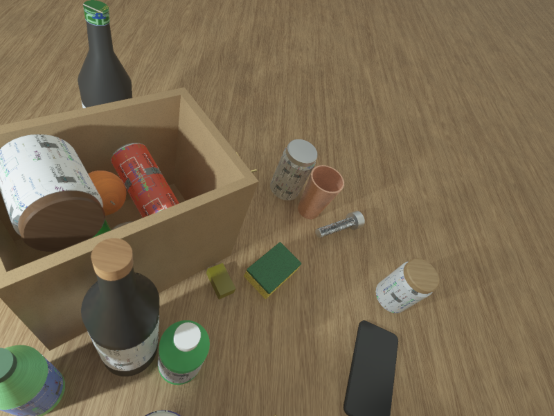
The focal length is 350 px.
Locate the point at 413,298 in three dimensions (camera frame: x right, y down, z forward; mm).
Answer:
(236, 156, 611)

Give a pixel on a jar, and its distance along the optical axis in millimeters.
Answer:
(48, 193), 361 millimeters

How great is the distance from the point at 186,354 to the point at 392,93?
1.014 m

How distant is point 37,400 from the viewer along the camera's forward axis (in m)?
0.390

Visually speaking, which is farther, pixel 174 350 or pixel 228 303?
pixel 228 303

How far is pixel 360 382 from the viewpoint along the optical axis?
575 mm

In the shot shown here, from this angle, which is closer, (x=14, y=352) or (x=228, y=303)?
(x=14, y=352)

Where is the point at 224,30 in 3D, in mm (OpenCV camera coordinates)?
(-158, -537, 1068)

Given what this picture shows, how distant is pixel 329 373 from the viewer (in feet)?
1.895

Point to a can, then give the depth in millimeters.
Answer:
(143, 179), 484 millimeters

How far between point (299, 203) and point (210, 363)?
0.354 metres

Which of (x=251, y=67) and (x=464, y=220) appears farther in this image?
(x=251, y=67)

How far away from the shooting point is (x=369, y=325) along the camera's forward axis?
0.637 m

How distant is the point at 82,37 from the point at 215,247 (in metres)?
0.687

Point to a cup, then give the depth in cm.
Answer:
(317, 195), 67.3 cm

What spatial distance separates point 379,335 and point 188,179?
44.0cm

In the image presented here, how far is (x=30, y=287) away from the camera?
34.6 cm

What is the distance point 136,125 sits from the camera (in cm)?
52.3

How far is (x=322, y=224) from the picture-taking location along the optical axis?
748 millimetres

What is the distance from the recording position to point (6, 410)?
368 mm
